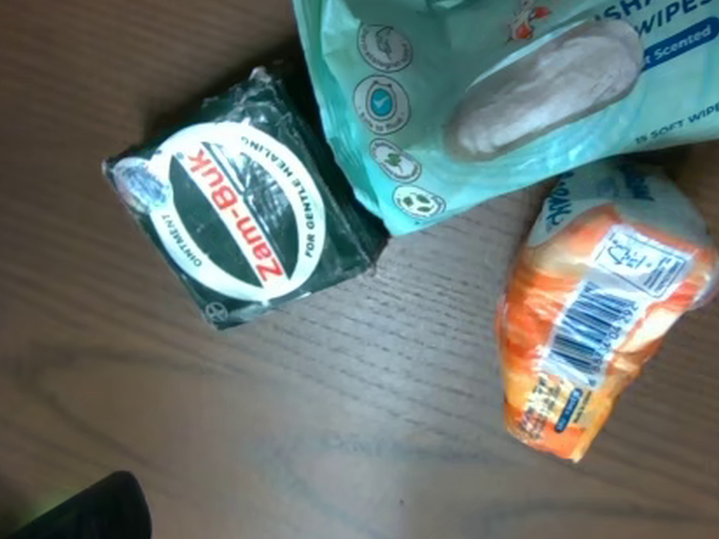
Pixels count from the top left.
true width of the barcode at (600, 315)	15 mm
the packet at (620, 265) width across	41 mm
length (the packet at (620, 265))	68 mm
depth of the barcode at (600, 315)	133 mm
the packet at (620, 265) range from camera	126 mm
